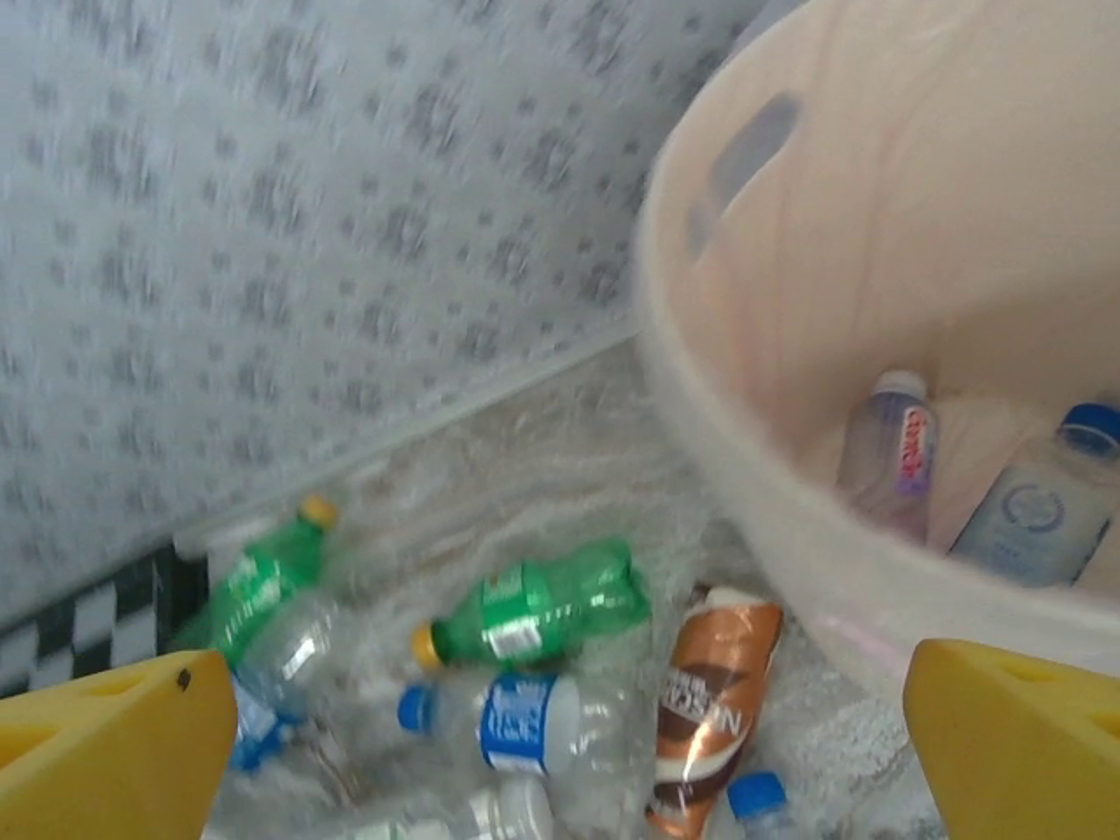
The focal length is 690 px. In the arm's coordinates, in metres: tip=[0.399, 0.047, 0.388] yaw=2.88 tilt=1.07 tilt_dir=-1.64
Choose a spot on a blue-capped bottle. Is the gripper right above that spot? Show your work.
Blue-capped bottle: pixel (1040, 524)
Where the gripper would land: (796, 827)
Error right in the picture ~ 0.158 m
Error up in the picture ~ 0.131 m
Picture right, in the arm's axes = (cos(yaw), sin(yaw)) = (cos(2.88), sin(2.88)) = (-0.966, 0.259)
Picture up, in the arm's axes = (-sin(yaw), cos(yaw)) = (-0.259, -0.966)
Move = error right * picture right + error up * picture up = 0.158 * (-0.966, 0.259) + 0.131 * (-0.259, -0.966) = (-0.187, -0.086) m
Target = tip + move = (0.399, 0.047) + (-0.187, -0.086) = (0.212, -0.039) m
Length of the move = sqrt((-0.187)**2 + (-0.086)**2) = 0.206 m
Lined up (within 0.02 m)? 0.206 >= 0.02, so no
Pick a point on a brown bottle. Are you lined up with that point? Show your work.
Brown bottle: pixel (713, 686)
Where the gripper would land: (796, 827)
Error right in the picture ~ -0.026 m
Error up in the picture ~ 0.066 m
Picture right, in the arm's axes = (cos(yaw), sin(yaw)) = (cos(2.88), sin(2.88)) = (-0.966, 0.259)
Picture up, in the arm's axes = (-sin(yaw), cos(yaw)) = (-0.259, -0.966)
Move = error right * picture right + error up * picture up = -0.026 * (-0.966, 0.259) + 0.066 * (-0.259, -0.966) = (0.008, -0.070) m
Target = tip + move = (0.399, 0.047) + (0.008, -0.070) = (0.407, -0.023) m
Length of the move = sqrt(0.008**2 + (-0.070)**2) = 0.070 m
Lined up (within 0.02 m)? 0.070 >= 0.02, so no
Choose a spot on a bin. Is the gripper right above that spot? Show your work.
Bin: pixel (884, 191)
Where the gripper would land: (796, 827)
Error right in the picture ~ 0.111 m
Error up in the picture ~ 0.258 m
Picture right, in the arm's axes = (cos(yaw), sin(yaw)) = (cos(2.88), sin(2.88)) = (-0.966, 0.259)
Picture up, in the arm's axes = (-sin(yaw), cos(yaw)) = (-0.259, -0.966)
Move = error right * picture right + error up * picture up = 0.111 * (-0.966, 0.259) + 0.258 * (-0.259, -0.966) = (-0.174, -0.220) m
Target = tip + move = (0.399, 0.047) + (-0.174, -0.220) = (0.225, -0.173) m
Length of the move = sqrt((-0.174)**2 + (-0.220)**2) = 0.280 m
Lined up (within 0.02 m)? 0.280 >= 0.02, so no
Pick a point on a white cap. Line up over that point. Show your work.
White cap: pixel (907, 384)
Where the gripper would land: (796, 827)
Error right in the picture ~ 0.122 m
Error up in the picture ~ 0.241 m
Picture right, in the arm's axes = (cos(yaw), sin(yaw)) = (cos(2.88), sin(2.88)) = (-0.966, 0.259)
Picture up, in the arm's axes = (-sin(yaw), cos(yaw)) = (-0.259, -0.966)
Move = error right * picture right + error up * picture up = 0.122 * (-0.966, 0.259) + 0.241 * (-0.259, -0.966) = (-0.180, -0.201) m
Target = tip + move = (0.399, 0.047) + (-0.180, -0.201) = (0.219, -0.154) m
Length of the move = sqrt((-0.180)**2 + (-0.201)**2) = 0.270 m
Lined up before the move (within 0.02 m)? 0.270 >= 0.02, so no
